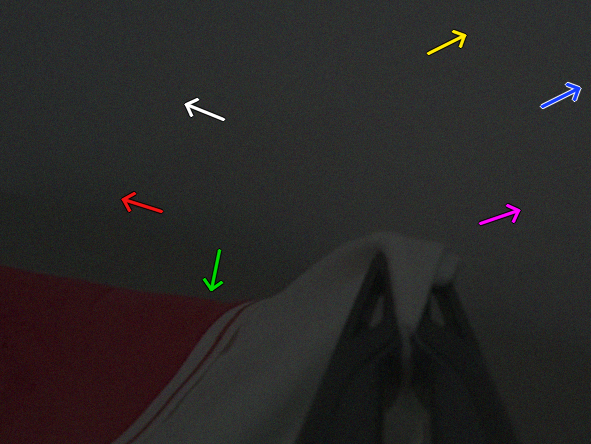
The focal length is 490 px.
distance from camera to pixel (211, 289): 56.7 centimeters
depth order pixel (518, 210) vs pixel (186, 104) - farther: Pixel (186, 104)
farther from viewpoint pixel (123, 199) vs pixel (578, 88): Pixel (123, 199)
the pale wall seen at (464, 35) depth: 52.1 centimeters
